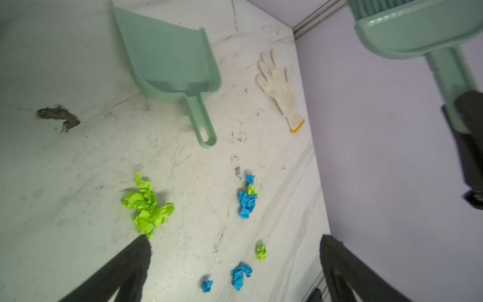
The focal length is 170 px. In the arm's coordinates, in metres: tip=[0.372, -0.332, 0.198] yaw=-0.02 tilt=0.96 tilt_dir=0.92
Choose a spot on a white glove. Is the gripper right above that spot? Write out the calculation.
White glove: at (278, 86)
Going straight down, the gripper lands at: (153, 220)
Offset right in the image: about 0.281 m
Offset up in the image: about 0.295 m
Image right, in the arm's axes = (cos(yaw), sin(yaw)) = (cos(-0.02), sin(-0.02)) = (1.000, -0.020)
Image up, in the arm's axes = (-sin(yaw), cos(yaw)) = (0.020, 1.000)
Move = offset right * image right + offset up * image up = 0.281 * (1.000, -0.020) + 0.295 * (0.020, 1.000) = (0.287, 0.289) m
Goal = tip + move = (0.372, -0.332) + (0.287, 0.289) = (0.659, -0.043) m
Length of the move = sqrt(0.287^2 + 0.289^2) = 0.407 m
Lined up (within 0.02 m)? 0.407 >= 0.02, so no
